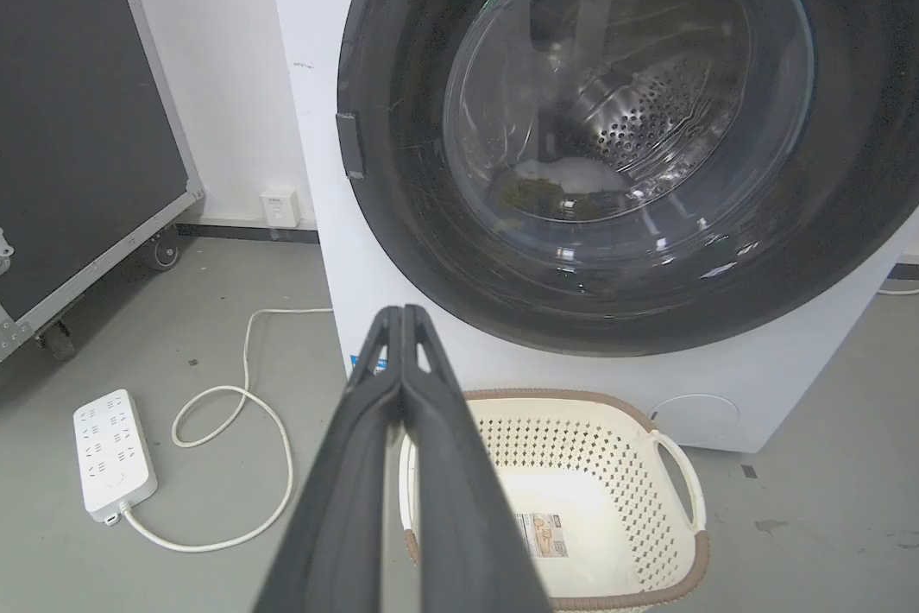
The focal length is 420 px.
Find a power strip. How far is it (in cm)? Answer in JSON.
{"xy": [113, 458], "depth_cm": 65.4}
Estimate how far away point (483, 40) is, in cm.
37.2
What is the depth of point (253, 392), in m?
0.78
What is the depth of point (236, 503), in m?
0.61
